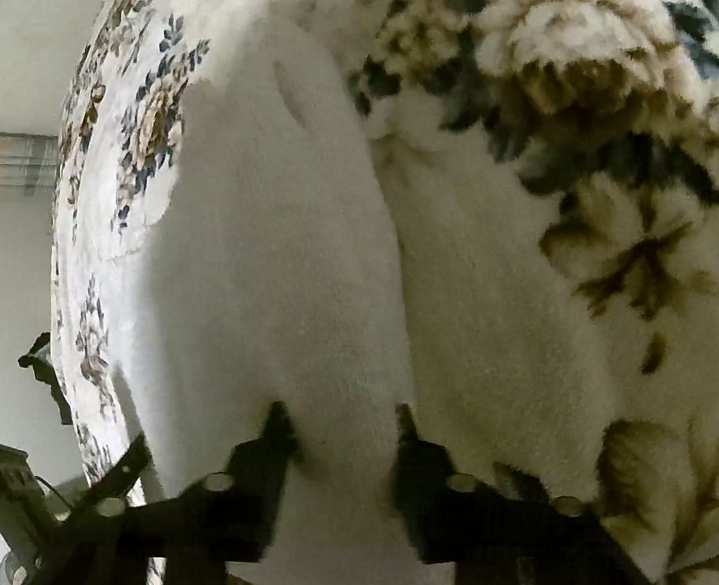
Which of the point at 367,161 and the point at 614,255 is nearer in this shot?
the point at 614,255

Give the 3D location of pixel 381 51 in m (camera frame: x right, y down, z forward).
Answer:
(0.013, -0.128, 0.162)

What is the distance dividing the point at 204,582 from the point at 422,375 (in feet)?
0.398

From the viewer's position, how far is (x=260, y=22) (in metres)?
0.217

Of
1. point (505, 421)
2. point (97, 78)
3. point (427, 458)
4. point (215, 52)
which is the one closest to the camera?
point (427, 458)

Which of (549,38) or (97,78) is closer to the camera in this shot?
(549,38)

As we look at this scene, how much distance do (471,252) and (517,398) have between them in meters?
0.062

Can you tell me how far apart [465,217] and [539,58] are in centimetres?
8.2

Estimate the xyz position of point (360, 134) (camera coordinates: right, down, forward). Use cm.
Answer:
(0.1, -7.7, 16.7)

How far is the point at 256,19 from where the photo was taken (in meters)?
0.220

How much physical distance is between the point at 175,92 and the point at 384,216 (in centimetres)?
28.4

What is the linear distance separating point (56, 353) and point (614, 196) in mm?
1090

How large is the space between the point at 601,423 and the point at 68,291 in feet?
2.565

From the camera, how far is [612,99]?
104 millimetres

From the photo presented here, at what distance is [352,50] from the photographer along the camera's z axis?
0.172 meters

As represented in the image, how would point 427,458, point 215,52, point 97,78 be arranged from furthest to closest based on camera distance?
point 97,78 > point 215,52 > point 427,458

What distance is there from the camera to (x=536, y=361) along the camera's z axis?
5.07 inches

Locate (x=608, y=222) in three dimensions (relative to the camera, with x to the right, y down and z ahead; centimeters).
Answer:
(9.4, -2.8, 11.3)

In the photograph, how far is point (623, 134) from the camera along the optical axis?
104mm

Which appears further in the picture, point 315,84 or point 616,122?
point 315,84

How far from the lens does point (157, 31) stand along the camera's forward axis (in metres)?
0.328

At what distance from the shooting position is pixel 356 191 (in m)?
0.162

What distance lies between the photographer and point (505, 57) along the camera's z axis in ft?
0.419
